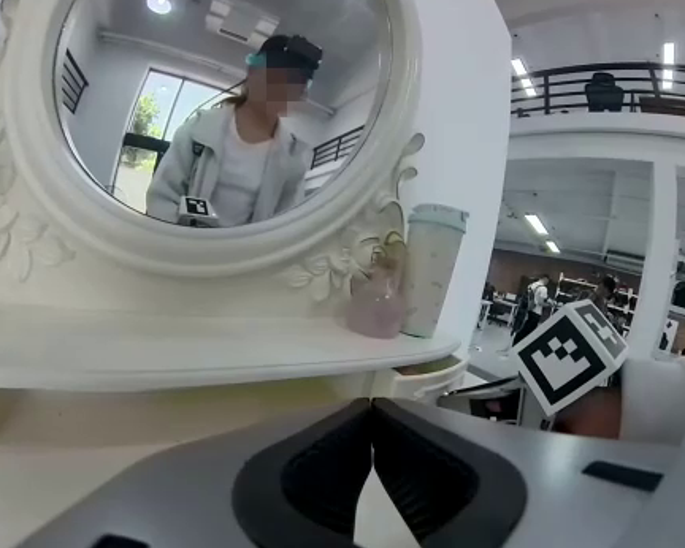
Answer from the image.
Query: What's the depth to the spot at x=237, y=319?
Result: 26.9 cm
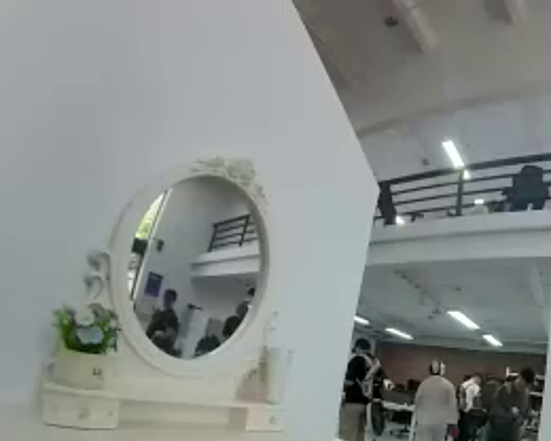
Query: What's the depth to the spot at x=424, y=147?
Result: 496.3 cm
